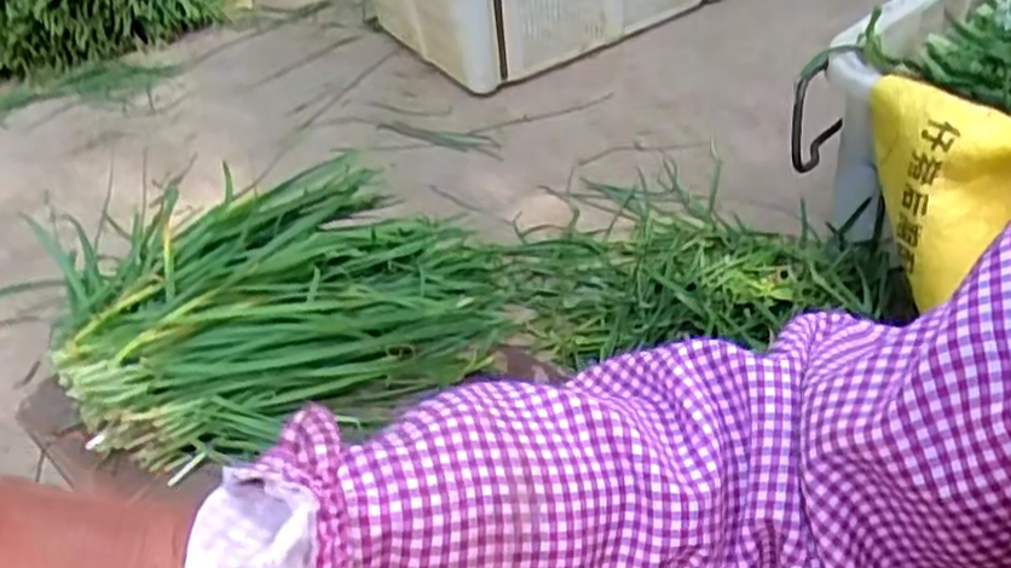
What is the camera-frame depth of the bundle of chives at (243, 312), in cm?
69.7
